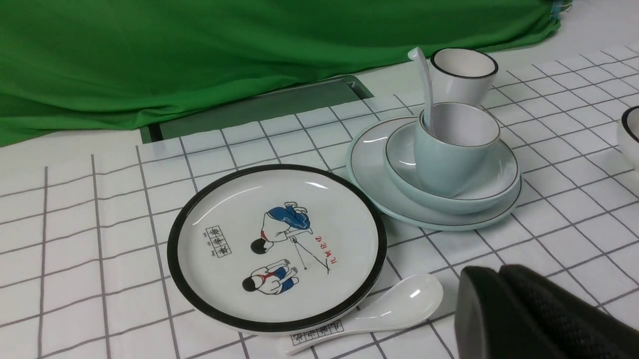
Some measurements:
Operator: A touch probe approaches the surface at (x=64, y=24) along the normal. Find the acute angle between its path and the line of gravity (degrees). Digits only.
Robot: 84
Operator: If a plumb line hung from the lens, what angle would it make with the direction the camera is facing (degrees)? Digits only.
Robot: 48
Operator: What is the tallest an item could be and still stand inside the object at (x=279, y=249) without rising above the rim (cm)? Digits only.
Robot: 1.7
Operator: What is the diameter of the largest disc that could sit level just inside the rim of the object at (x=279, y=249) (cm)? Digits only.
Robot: 17.4
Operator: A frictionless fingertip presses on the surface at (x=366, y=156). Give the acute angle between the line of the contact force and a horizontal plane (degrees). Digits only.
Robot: 75
